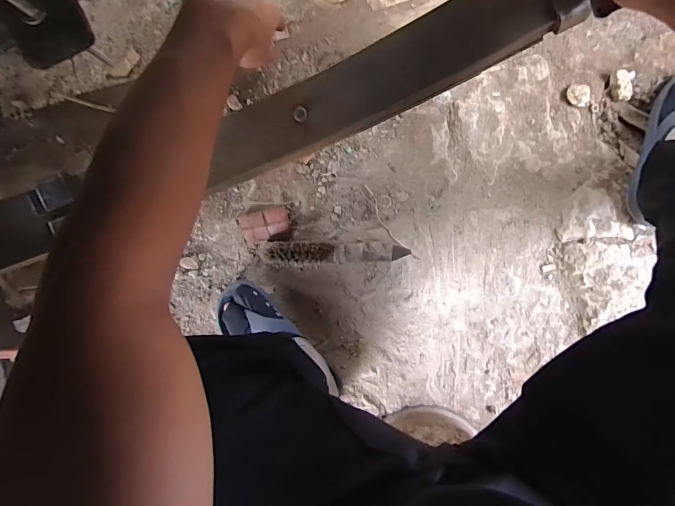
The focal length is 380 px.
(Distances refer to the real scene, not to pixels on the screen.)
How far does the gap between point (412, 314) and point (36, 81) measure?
0.74 m

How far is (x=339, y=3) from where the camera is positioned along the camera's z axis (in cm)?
62.3

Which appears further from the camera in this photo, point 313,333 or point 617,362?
point 313,333

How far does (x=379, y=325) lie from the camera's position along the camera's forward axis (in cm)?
64.3

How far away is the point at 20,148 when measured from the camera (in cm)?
62.9

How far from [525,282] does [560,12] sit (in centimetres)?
42.3

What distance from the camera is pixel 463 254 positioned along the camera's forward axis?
0.64 metres

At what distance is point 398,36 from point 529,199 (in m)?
0.38

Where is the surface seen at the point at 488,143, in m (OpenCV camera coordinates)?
(0.242, -0.175, 0.605)

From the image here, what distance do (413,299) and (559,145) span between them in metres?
0.35

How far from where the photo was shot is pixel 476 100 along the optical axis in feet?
1.97

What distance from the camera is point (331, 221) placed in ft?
2.08

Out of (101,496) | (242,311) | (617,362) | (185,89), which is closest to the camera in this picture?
(101,496)

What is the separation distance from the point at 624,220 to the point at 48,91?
0.97 metres

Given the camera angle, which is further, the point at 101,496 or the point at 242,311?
the point at 242,311

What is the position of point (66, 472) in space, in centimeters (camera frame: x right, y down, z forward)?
(-10.1, 8.2, 14.0)

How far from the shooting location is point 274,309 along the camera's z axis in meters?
0.61

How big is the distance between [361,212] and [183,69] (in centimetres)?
41.8

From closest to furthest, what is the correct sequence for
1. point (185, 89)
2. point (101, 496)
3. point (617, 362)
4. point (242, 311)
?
point (101, 496) → point (185, 89) → point (617, 362) → point (242, 311)

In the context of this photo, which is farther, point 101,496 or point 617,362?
point 617,362

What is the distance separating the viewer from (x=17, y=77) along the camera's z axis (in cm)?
62.2

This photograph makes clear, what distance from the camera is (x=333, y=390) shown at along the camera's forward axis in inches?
23.04

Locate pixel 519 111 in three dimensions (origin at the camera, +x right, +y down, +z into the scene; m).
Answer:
(0.292, -0.228, 0.607)
